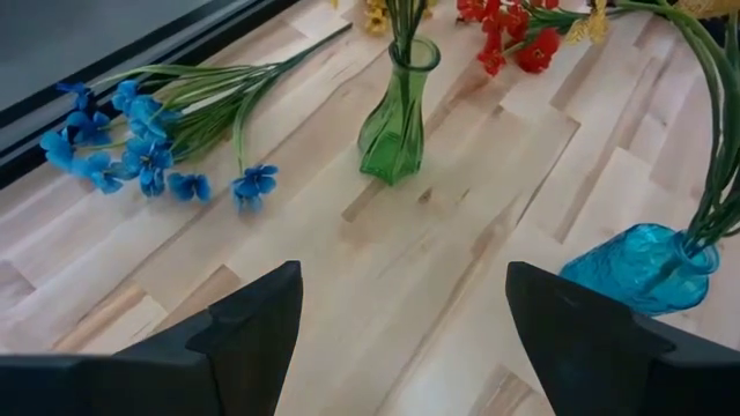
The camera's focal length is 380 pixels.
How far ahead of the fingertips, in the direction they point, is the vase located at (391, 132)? 0.226 m
